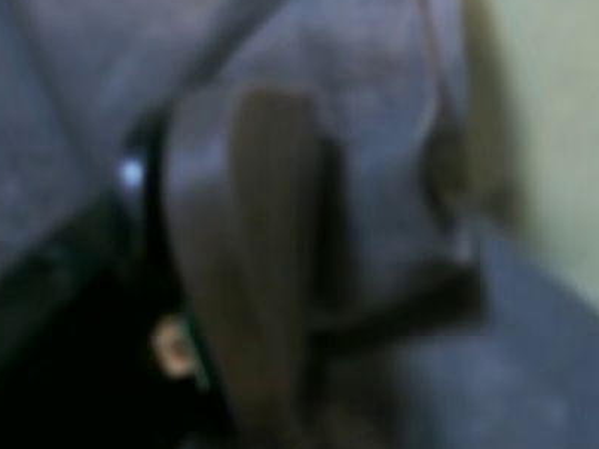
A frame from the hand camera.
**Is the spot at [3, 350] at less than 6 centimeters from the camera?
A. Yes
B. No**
B.

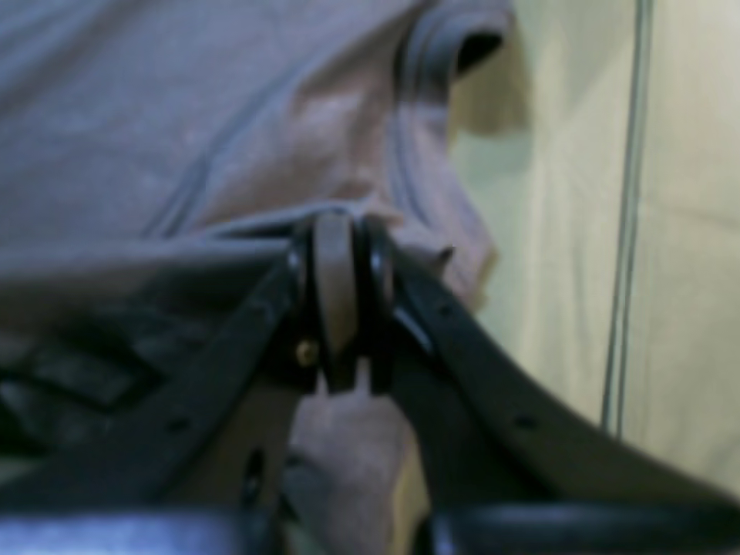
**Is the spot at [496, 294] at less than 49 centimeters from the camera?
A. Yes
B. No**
A.

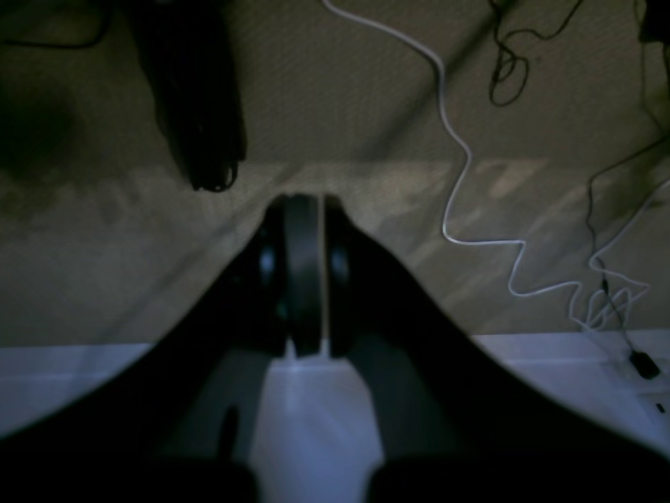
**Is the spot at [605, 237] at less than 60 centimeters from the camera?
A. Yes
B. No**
B.

